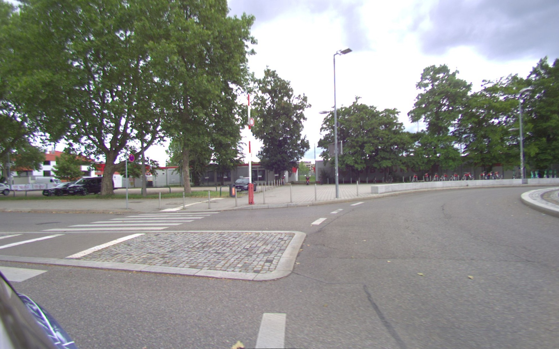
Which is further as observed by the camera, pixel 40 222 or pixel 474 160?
pixel 474 160

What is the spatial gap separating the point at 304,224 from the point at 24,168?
6532cm

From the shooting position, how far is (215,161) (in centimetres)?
4482

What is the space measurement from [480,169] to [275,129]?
30018 mm

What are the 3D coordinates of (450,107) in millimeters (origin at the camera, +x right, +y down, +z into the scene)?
(23753, -8735, 39392)

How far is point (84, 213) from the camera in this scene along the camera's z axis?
15.7 metres

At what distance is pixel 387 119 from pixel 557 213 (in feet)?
102

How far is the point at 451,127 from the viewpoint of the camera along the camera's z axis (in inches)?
1567

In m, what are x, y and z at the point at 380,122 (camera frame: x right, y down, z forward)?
(13.69, -6.36, 37.62)

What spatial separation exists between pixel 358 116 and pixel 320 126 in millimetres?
6281

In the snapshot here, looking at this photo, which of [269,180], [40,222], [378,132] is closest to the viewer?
[40,222]

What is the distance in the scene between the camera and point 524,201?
40.6 feet

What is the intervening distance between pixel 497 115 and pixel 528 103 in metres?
4.65

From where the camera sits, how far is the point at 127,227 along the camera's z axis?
10104 mm

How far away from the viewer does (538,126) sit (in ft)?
115

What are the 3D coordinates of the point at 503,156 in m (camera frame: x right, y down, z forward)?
(27.72, -2.02, 35.22)

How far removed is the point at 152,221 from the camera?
41.0 ft

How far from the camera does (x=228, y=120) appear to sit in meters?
24.3

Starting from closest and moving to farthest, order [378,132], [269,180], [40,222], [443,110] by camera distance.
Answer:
[40,222] → [378,132] → [443,110] → [269,180]

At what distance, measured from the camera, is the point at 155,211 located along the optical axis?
1611 centimetres

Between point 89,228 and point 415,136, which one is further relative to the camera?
point 415,136

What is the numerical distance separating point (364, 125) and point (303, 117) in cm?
888

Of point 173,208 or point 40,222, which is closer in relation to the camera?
point 40,222
